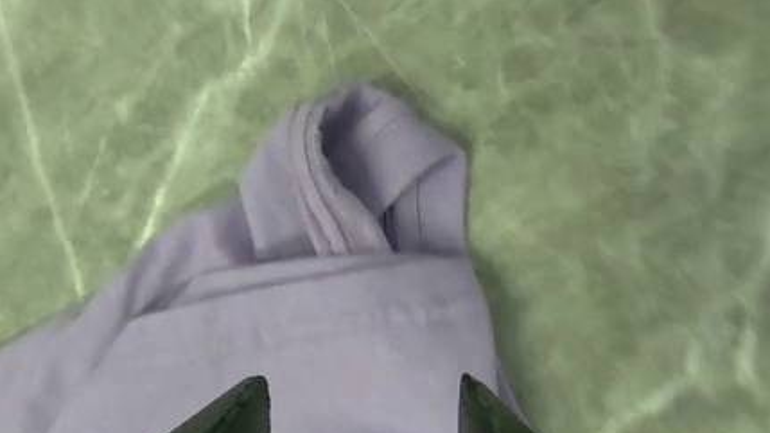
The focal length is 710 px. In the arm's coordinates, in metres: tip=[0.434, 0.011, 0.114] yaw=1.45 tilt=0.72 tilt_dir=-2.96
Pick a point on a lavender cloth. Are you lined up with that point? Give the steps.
Lavender cloth: at (329, 284)
Spot straight below the gripper: (439, 318)
Offset right in the image ≈ -0.036 m
Offset up in the image ≈ 0.012 m
Image right, in the arm's axes = (cos(yaw), sin(yaw)) = (cos(1.45), sin(1.45)) = (0.121, 0.993)
Image up, in the arm's axes = (-sin(yaw), cos(yaw)) = (-0.993, 0.121)
Move = offset right × image right + offset up × image up = -0.036 × (0.121, 0.993) + 0.012 × (-0.993, 0.121) = (-0.016, -0.034) m
Target = tip + move = (0.434, 0.011) + (-0.016, -0.034) = (0.418, -0.023) m
Length of the move = √((-0.016)² + (-0.034)²) = 0.038 m
Lined up (within 0.02 m)? 0.038 ≥ 0.02, so no
